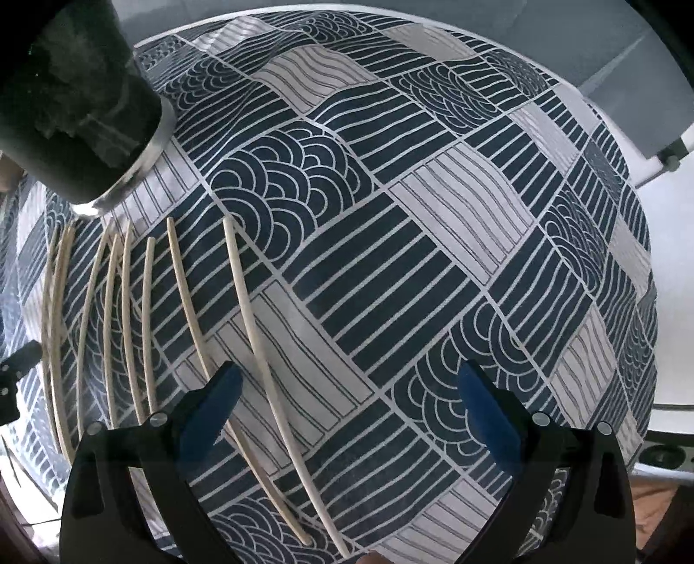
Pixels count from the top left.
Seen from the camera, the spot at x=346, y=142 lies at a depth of 14.0 centimetres.
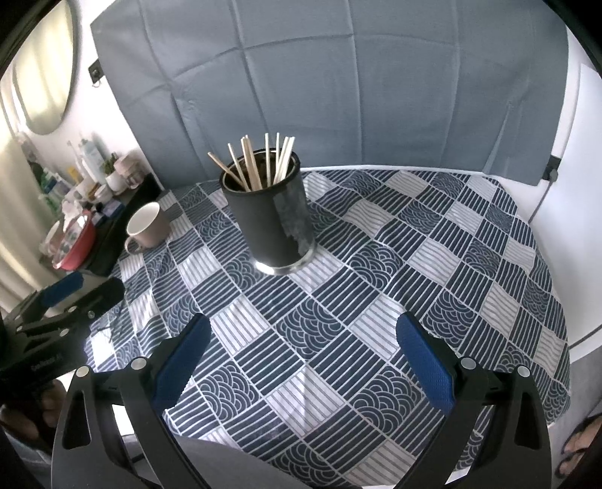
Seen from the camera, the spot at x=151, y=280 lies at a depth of 40.6 centimetres.
